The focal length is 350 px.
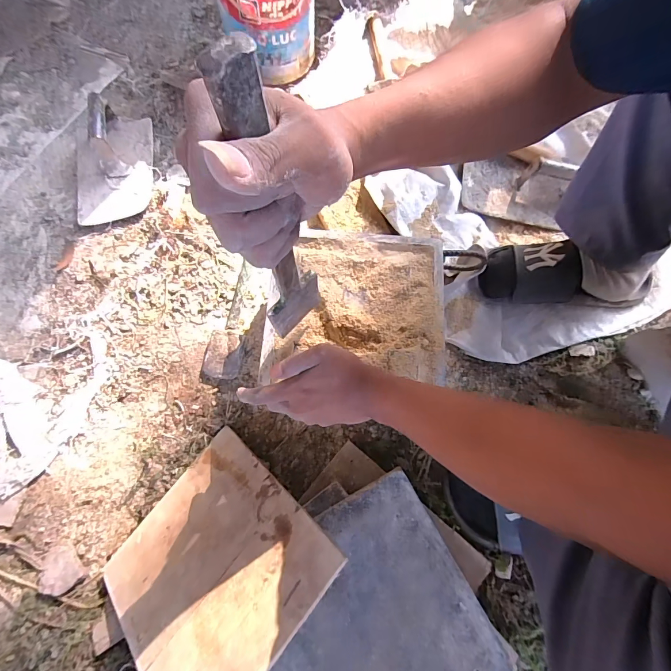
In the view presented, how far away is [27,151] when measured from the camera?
26.33 inches

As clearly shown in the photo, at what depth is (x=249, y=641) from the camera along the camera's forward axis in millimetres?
375

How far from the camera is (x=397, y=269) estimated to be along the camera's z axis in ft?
1.538

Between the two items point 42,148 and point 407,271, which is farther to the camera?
point 42,148

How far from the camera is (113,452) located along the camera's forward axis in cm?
52.9

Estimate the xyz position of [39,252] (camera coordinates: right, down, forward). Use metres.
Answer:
(-0.511, -0.144, 0.611)

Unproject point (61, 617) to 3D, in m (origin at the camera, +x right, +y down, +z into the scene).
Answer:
(-0.357, 0.369, 0.462)

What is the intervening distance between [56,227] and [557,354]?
878mm

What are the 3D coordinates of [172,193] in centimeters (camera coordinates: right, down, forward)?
(-28.0, -24.6, 61.0)

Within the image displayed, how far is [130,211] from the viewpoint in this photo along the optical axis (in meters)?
0.631

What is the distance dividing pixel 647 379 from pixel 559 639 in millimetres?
478

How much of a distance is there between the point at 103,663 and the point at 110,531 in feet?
0.491

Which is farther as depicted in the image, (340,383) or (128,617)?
(128,617)

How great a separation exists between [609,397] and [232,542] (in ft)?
1.938

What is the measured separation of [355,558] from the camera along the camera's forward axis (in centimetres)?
42.9

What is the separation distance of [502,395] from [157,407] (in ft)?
1.778

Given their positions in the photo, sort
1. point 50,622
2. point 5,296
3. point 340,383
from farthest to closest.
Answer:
point 5,296
point 50,622
point 340,383

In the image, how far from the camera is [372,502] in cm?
45.0

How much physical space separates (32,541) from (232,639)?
32.8 cm

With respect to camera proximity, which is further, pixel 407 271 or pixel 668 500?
pixel 407 271

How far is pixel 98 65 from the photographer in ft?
2.373

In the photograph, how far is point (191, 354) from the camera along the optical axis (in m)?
0.571

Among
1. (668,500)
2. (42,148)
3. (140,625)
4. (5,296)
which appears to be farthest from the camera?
(42,148)
